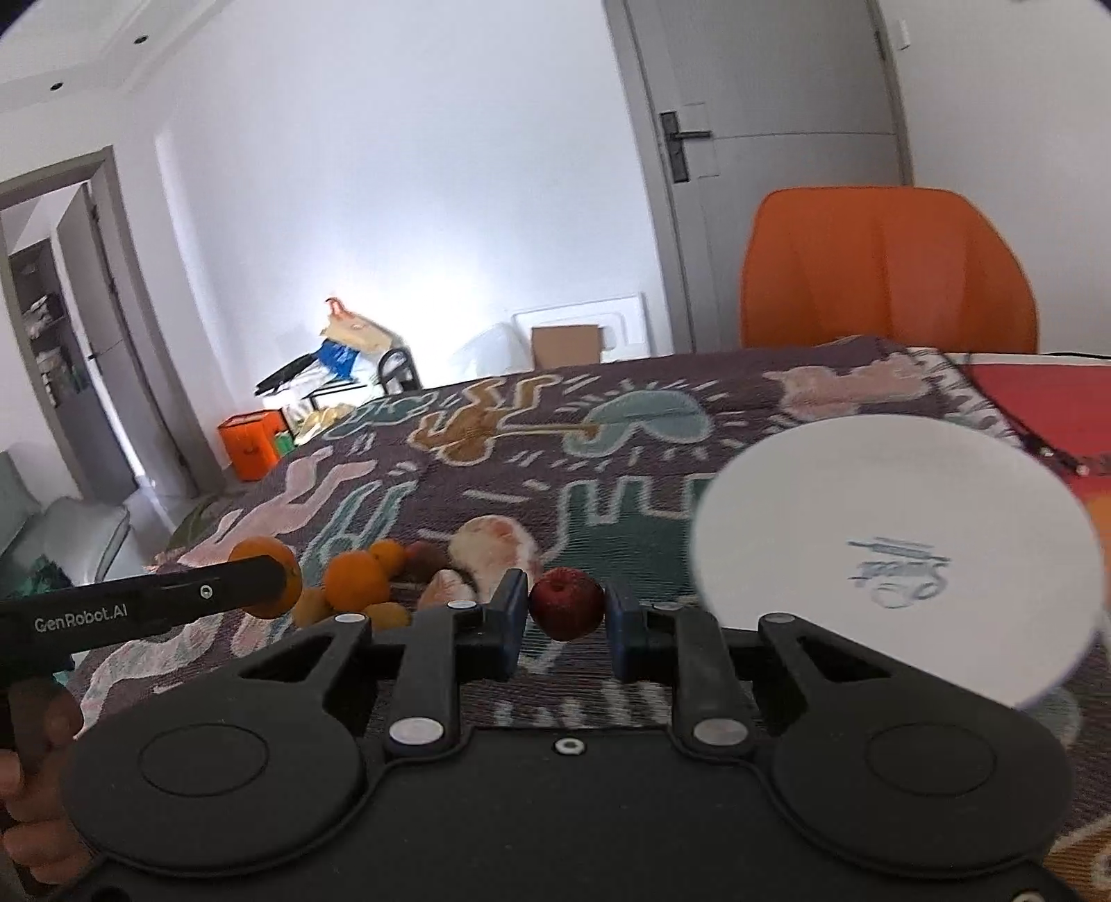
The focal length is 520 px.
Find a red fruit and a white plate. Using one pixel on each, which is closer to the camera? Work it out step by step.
Red fruit: pixel (564, 599), depth ≈ 11.6 cm
White plate: pixel (916, 537), depth ≈ 22.5 cm
Depths: 11.6 < 22.5
Answer: red fruit
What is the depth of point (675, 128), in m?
1.345
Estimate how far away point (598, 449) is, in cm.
38.6
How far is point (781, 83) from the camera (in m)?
1.181
